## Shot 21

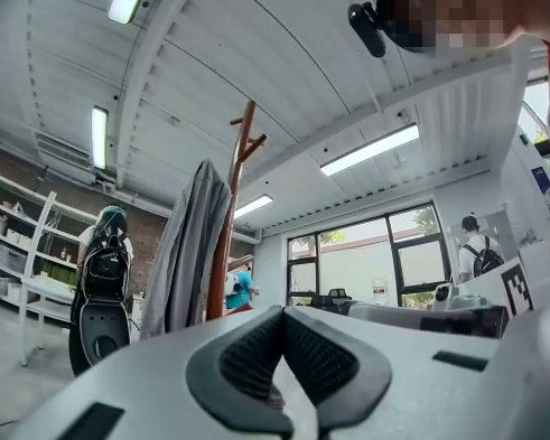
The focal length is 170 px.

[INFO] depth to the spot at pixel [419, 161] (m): 2.07
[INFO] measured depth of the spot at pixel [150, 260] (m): 3.01
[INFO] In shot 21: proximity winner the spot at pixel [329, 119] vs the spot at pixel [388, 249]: spot at pixel [329, 119]
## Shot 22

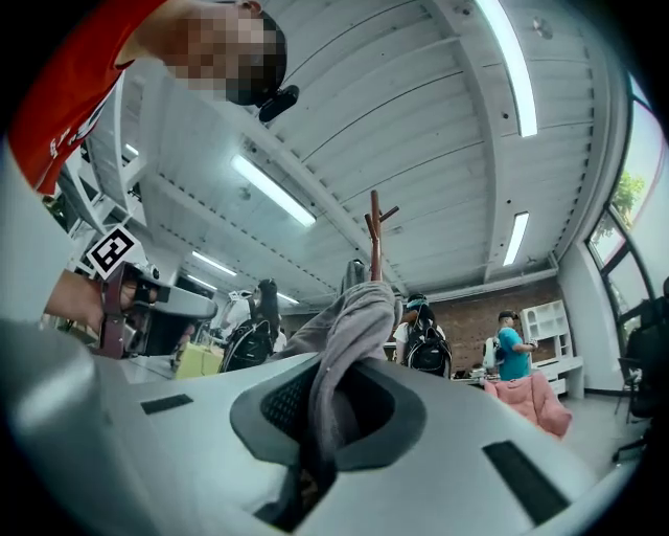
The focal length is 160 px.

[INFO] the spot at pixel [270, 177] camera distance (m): 1.47
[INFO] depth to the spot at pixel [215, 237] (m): 3.00
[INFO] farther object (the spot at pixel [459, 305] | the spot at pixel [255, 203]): spot at pixel [459, 305]
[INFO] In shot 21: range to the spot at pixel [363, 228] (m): 3.40
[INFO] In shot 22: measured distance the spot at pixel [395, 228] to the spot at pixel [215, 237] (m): 3.65
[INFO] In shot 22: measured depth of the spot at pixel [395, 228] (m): 2.26
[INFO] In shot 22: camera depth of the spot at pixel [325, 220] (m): 2.34
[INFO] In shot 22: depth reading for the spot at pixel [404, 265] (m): 3.00
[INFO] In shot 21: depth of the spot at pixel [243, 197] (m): 3.41
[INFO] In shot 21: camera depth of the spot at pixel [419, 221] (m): 2.61
